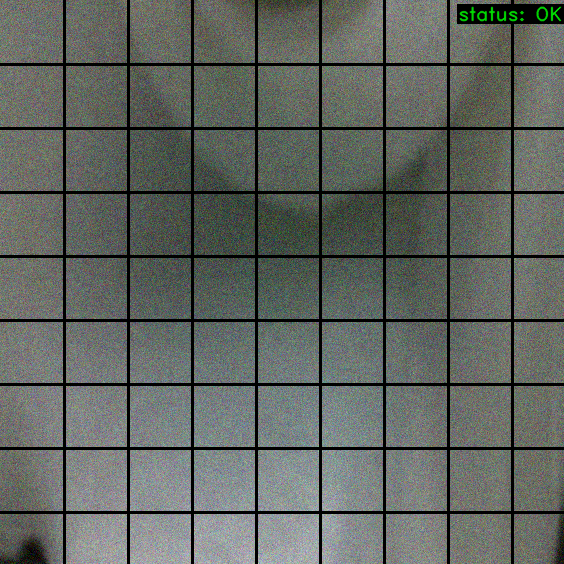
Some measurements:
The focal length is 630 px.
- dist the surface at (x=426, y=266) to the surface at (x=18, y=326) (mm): 55
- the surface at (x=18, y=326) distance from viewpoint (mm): 82
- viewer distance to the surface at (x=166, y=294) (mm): 85
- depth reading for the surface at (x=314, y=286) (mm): 87
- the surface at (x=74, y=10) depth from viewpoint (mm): 75
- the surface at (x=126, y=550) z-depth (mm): 92
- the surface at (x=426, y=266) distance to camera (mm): 87
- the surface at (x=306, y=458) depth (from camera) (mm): 93
